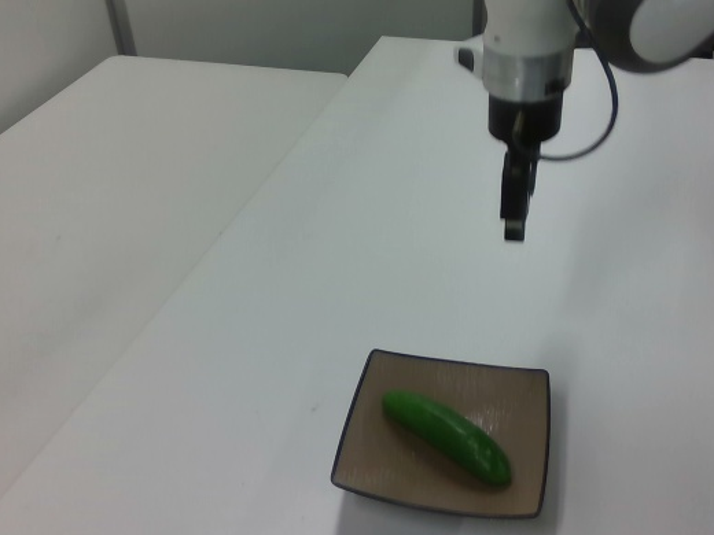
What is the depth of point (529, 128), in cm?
85.5
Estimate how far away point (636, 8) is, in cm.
68.7
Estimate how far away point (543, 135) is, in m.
0.862
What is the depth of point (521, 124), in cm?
85.3
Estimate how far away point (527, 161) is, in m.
0.877
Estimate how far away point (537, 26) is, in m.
0.784
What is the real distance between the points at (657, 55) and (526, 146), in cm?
18.5
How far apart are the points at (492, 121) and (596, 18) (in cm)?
18.3
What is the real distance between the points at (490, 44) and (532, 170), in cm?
14.9
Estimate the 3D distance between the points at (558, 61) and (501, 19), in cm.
6.9
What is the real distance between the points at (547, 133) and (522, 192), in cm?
6.6
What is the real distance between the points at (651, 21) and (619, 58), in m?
0.044
